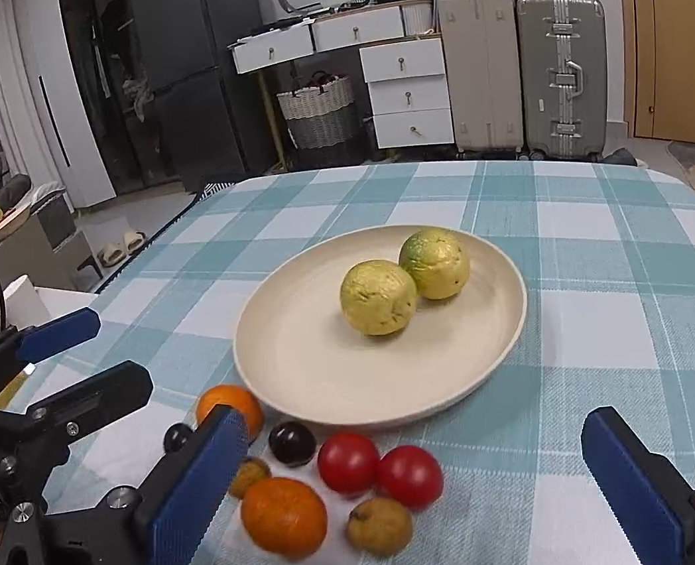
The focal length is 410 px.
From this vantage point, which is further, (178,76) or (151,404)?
(178,76)

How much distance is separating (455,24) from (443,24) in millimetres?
48

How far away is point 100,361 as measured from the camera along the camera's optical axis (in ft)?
1.121

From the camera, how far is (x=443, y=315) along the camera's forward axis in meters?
0.272

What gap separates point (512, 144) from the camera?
154.4 centimetres

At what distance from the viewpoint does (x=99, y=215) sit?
9.165 feet

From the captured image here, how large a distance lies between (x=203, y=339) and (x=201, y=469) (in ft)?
0.835

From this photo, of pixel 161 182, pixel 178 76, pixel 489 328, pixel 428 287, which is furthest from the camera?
pixel 161 182

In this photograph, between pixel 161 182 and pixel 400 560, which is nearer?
pixel 400 560

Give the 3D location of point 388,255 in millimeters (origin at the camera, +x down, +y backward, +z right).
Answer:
(-22, -339, 34)

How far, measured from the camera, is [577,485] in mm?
154

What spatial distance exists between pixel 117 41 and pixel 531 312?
273.0cm

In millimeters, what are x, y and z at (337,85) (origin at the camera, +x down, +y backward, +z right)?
(-883, -1679, -73)

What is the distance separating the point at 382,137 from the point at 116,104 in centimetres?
184.3

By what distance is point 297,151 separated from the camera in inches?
77.16

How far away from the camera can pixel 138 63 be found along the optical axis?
6.439 ft

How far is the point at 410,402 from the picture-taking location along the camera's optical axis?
0.220 m
